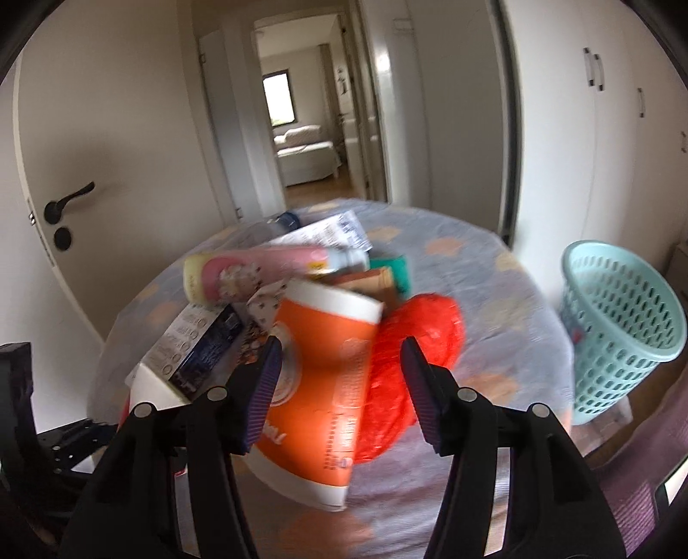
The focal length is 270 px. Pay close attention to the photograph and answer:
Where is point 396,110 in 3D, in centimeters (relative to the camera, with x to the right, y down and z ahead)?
(21.0, -67.4, 88.6)

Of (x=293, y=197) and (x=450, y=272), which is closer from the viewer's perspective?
(x=450, y=272)

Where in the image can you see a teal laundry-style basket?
(619,327)

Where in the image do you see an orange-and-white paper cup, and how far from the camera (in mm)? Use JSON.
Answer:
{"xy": [322, 379], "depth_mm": 124}

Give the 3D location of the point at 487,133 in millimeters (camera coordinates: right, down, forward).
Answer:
(372, -375, 533)

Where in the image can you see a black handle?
(53, 211)

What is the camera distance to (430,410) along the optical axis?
2.97 inches

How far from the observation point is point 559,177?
47.7cm

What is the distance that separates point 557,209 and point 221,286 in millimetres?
785

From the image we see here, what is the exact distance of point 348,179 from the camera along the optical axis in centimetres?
350.1

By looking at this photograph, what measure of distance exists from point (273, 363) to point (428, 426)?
65 mm

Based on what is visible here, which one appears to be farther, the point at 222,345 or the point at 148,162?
the point at 148,162

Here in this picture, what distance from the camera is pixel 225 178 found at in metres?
2.087

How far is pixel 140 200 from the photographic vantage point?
621 millimetres

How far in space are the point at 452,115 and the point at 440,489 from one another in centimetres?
93.6

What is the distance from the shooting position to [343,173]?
3.707m

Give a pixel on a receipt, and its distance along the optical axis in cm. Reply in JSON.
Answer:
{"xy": [331, 232], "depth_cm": 29.2}

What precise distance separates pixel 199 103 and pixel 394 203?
104.6cm

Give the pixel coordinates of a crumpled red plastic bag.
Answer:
(421, 336)

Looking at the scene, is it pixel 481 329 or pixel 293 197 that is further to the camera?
pixel 293 197

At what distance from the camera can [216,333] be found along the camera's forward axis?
8.78 inches

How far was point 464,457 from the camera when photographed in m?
0.049
